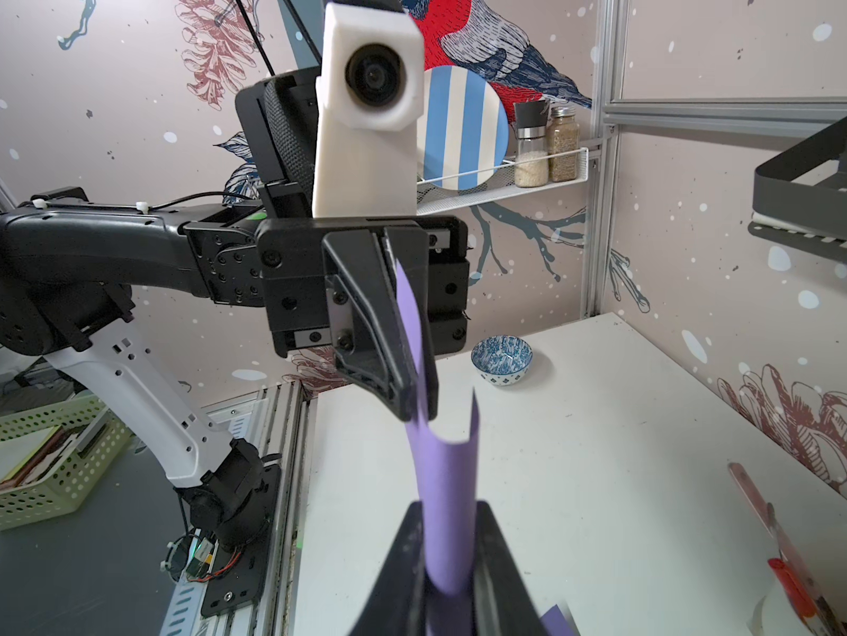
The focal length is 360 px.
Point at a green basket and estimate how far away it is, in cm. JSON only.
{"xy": [50, 497], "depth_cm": 57.2}
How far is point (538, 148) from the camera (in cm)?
63.1
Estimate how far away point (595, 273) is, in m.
0.87
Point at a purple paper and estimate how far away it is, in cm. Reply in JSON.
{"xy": [452, 544], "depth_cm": 6.8}
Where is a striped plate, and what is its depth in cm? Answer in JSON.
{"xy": [463, 122], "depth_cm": 63.6}
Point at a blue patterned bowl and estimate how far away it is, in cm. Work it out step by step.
Position in the image: (502, 354)
Opposite edges: (471, 360), (531, 360)
Apparent span = 531 - 471 = 60 px
Physical span ~ 11.8 cm
Depth = focal length * physical span / apparent span = 360 * 11.8 / 60 = 70.8 cm
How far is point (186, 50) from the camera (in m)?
0.52
